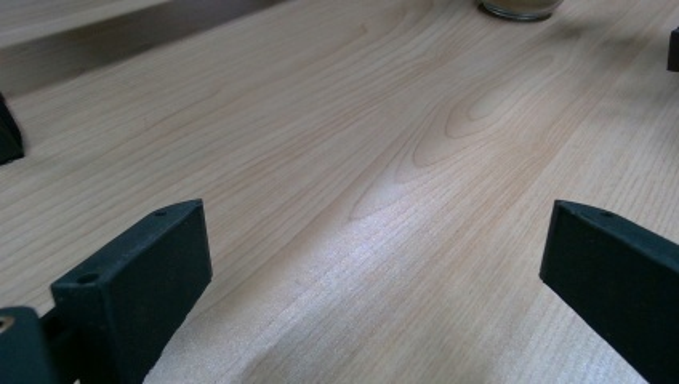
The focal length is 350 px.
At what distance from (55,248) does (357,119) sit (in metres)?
0.155

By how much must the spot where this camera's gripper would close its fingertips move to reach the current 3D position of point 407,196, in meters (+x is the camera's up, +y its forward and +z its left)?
(0.006, 0.048, -0.022)

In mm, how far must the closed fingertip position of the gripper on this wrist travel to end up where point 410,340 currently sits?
45

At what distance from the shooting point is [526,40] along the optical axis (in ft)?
0.892

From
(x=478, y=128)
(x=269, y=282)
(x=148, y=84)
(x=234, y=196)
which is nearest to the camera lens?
(x=269, y=282)

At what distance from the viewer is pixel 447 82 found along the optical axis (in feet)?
0.750

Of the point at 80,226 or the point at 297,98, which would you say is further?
the point at 297,98

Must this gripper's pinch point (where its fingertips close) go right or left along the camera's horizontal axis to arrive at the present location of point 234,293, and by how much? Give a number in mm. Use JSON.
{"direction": "left", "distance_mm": 48}

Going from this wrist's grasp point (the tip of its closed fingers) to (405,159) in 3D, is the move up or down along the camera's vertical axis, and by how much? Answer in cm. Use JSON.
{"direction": "up", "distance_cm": 2.4}

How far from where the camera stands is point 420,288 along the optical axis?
130 mm

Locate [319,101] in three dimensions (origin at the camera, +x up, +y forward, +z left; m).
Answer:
(0.056, 0.213, 0.012)

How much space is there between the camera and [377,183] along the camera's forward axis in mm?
166

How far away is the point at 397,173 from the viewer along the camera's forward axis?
17.1cm

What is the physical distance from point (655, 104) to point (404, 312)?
0.215 m

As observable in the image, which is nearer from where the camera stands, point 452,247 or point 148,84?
point 452,247

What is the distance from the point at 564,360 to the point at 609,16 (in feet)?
1.078

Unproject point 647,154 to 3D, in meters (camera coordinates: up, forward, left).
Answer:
(0.020, 0.181, -0.162)

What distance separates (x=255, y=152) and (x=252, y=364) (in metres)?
0.104

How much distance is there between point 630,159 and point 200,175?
218mm

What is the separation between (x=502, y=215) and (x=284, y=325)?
0.340ft

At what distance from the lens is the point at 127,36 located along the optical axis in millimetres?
273

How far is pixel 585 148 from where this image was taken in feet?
0.604

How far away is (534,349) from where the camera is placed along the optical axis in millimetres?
115

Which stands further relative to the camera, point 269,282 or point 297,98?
point 297,98

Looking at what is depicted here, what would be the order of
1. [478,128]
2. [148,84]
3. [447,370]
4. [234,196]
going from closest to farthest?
1. [447,370]
2. [234,196]
3. [478,128]
4. [148,84]

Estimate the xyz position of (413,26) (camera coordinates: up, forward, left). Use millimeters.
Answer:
(139, 290, -62)

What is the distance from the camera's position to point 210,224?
15.0 cm
